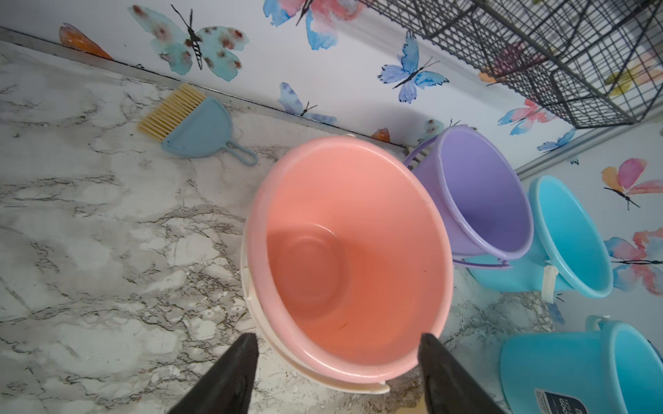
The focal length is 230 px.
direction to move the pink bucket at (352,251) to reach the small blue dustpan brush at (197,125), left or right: left
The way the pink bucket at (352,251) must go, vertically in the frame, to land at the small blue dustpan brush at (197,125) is up.
